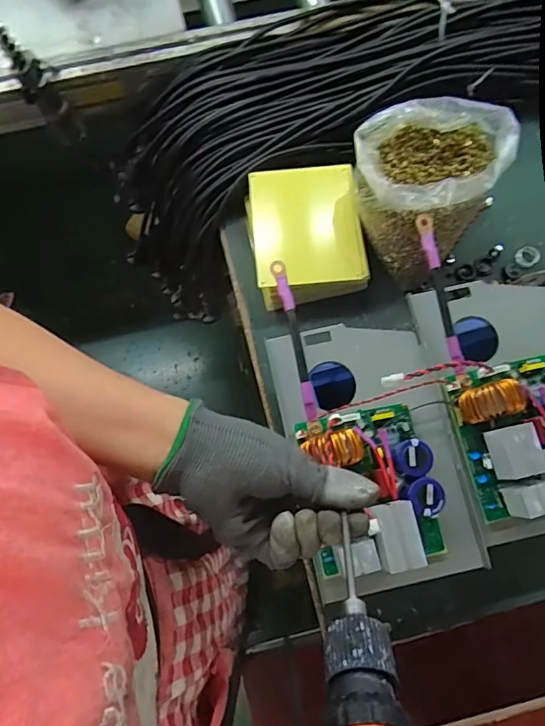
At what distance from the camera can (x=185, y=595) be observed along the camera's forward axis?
36.3 cm

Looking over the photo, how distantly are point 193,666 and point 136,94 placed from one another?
30.02 inches

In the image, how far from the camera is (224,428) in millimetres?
322

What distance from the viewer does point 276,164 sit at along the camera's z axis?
0.650 metres

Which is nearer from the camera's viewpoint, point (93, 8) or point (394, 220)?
point (394, 220)

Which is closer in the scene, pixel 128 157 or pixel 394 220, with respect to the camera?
pixel 394 220

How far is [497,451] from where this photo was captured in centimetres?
46.4

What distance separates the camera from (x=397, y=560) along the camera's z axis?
43.2cm

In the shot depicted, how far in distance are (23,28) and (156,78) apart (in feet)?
0.709

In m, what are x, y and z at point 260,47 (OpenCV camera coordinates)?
(-0.016, -0.434, 0.699)

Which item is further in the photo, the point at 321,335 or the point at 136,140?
the point at 136,140

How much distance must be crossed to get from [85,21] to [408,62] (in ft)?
1.563

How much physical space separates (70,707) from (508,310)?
0.535 metres

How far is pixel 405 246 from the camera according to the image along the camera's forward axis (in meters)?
0.598

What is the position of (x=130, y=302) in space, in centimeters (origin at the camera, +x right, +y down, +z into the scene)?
(-40.7, -17.4, 146.1)

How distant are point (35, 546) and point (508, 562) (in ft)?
1.826

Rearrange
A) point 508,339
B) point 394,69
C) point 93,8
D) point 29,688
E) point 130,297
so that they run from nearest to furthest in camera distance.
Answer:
point 29,688, point 508,339, point 394,69, point 93,8, point 130,297

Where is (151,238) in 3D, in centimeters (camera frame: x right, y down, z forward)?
(-23.0, -23.7, 96.5)

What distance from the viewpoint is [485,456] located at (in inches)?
19.30

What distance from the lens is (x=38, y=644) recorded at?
18.8 cm

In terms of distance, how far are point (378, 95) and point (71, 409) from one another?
0.568 m

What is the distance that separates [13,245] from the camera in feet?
4.817

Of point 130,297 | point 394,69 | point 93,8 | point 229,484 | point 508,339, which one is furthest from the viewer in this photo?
point 130,297
